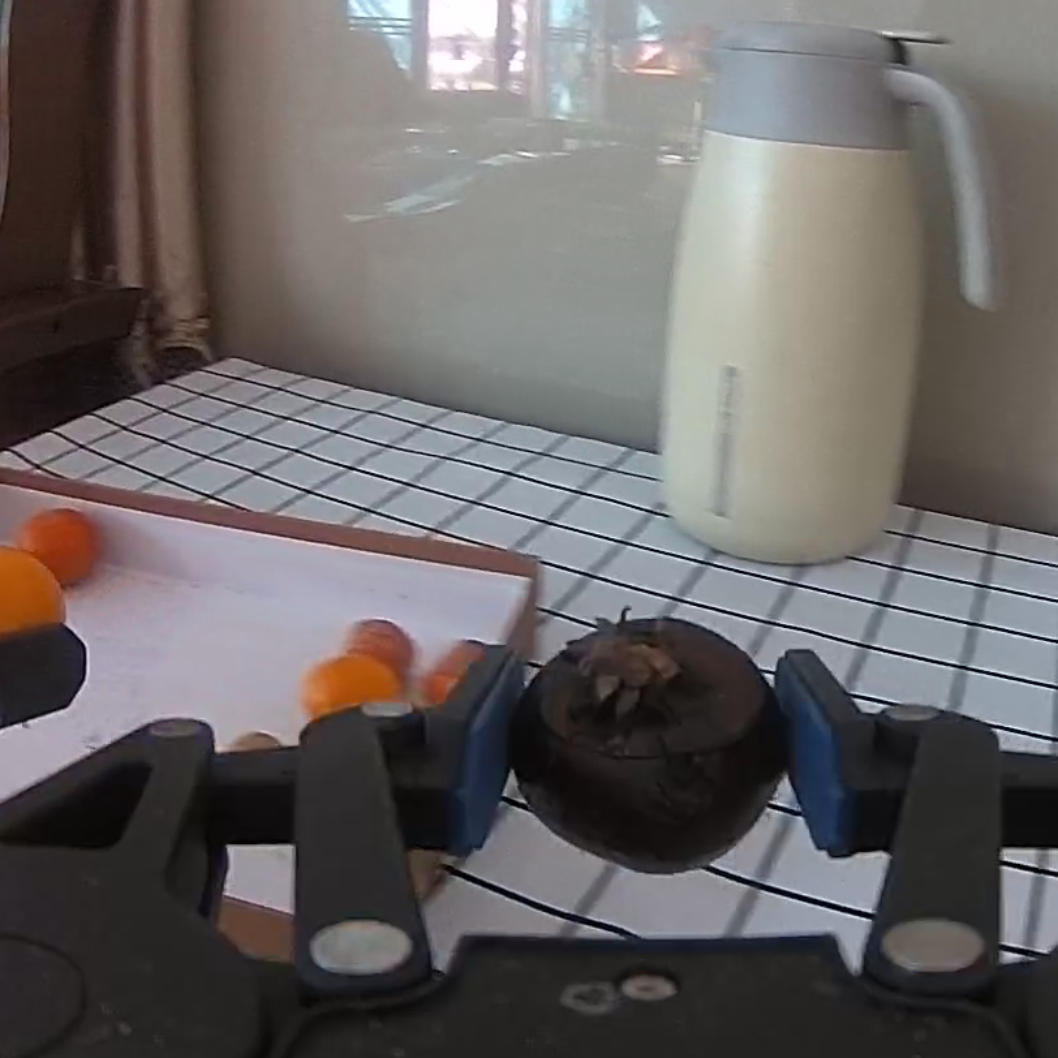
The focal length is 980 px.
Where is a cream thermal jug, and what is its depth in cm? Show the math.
Position in the image: (792, 328)
Edge pixels: (794, 562), (870, 31)
Size in pixels = sqrt((870 - 794)^2 + (562 - 31)^2) = 536 px
Actual size ≈ 27.1 cm
Depth = focal length * actual size / size in pixels = 980 * 27.1 / 536 = 49.5 cm
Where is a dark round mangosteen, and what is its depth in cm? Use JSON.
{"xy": [648, 747], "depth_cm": 11.7}
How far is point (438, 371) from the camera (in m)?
0.741
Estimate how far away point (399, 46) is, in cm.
67.0
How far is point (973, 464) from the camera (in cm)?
59.0
